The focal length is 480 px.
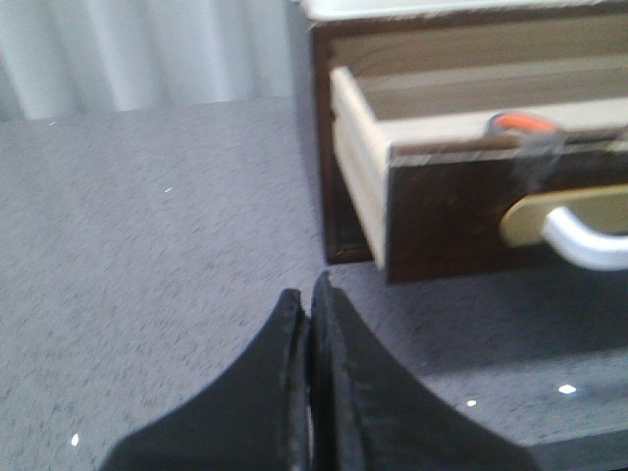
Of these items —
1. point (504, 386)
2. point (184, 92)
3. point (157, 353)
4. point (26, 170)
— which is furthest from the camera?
point (184, 92)

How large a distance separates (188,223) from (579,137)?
38.2 cm

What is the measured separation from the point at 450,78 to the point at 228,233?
25.3cm

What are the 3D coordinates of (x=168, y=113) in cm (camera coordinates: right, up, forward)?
(-23.0, 15.8, 75.9)

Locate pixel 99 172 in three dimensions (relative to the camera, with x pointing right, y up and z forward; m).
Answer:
(-0.270, 0.052, 0.607)

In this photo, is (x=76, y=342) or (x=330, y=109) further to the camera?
(x=76, y=342)

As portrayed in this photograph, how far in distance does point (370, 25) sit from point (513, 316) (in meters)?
0.237

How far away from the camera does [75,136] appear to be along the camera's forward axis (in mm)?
703

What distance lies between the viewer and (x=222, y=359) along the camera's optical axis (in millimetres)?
349

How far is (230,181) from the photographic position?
0.568 m

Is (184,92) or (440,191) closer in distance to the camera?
(440,191)

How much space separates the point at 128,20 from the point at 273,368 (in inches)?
29.28

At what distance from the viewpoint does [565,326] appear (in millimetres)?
355

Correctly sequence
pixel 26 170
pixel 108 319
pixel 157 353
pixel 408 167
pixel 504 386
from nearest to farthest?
pixel 408 167 → pixel 504 386 → pixel 157 353 → pixel 108 319 → pixel 26 170

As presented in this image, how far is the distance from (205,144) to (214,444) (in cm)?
62.5

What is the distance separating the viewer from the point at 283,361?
83mm

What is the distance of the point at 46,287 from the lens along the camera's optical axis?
0.428m

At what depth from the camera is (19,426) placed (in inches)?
12.39

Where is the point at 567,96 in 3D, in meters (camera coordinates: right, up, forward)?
(0.205, 0.095, 0.394)

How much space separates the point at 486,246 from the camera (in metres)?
0.235

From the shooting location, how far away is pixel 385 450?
0.056 m

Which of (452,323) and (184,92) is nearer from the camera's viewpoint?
(452,323)

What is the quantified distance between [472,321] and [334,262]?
0.411 feet
